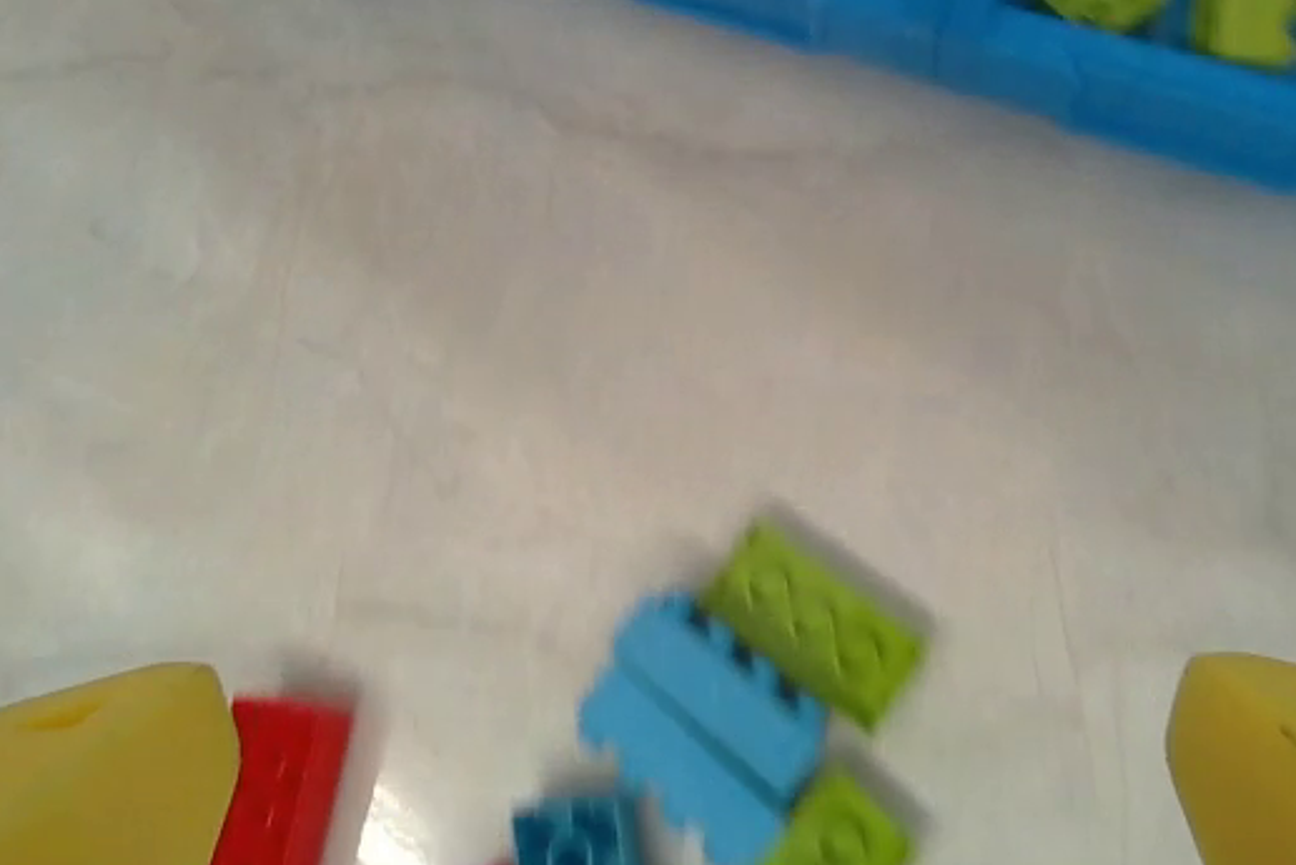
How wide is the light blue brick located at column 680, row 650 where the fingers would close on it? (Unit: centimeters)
I'd put it at 2.6 centimeters.
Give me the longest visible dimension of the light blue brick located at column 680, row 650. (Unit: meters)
It's about 0.065 meters long.
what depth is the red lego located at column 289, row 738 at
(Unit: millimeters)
Around 299 millimeters.
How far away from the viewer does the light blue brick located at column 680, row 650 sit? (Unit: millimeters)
It's about 278 millimeters away.
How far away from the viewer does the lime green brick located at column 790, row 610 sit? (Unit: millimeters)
I'd say 300 millimeters.
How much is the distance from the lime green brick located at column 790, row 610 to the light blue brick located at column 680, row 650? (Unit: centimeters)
Just about 4.0 centimeters.
